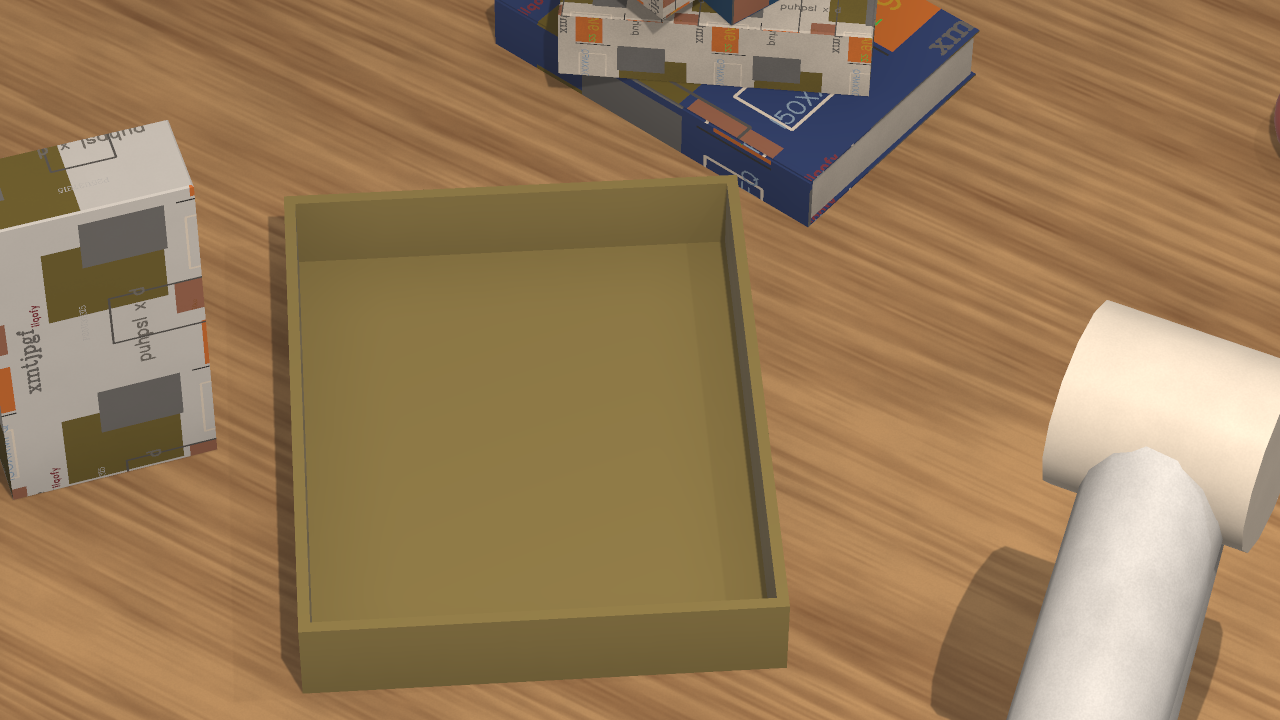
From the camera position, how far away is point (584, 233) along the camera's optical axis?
6.992 ft

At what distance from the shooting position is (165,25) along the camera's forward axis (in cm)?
223.7

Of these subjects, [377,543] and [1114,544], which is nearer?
[1114,544]

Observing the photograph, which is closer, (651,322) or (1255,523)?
(1255,523)

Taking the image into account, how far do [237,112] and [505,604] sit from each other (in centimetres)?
32.5

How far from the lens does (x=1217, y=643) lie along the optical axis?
199.2 centimetres

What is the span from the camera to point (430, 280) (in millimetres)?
2124

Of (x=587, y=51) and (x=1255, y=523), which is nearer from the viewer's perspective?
(x=1255, y=523)

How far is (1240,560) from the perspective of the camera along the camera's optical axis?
2.023 m

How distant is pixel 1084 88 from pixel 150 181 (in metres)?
0.500

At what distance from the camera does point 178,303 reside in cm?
198.3

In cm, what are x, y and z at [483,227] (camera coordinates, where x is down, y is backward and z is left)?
(-6.0, -212.3, 7.1)

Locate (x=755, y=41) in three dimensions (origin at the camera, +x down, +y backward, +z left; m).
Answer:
(-0.146, -2.147, -0.053)

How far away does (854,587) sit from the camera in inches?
79.16

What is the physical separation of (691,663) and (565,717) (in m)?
0.058

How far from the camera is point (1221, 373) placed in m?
1.610

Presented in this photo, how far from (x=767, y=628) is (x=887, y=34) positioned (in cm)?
35.9

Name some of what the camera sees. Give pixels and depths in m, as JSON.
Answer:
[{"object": "tray", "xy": [529, 436], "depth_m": 2.062}]
